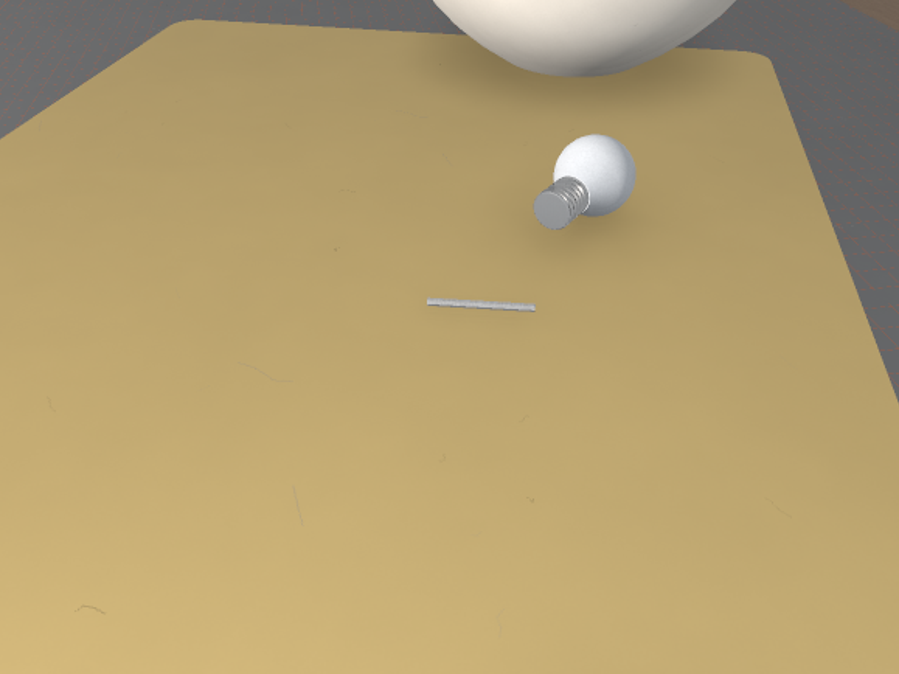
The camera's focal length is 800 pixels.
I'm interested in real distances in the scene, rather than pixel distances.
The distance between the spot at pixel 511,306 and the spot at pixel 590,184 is 0.07 m.
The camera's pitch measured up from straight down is 52°.
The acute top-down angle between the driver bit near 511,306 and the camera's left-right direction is 6°.
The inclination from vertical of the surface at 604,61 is 52°.
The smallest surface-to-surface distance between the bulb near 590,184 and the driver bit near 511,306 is 0.04 m.
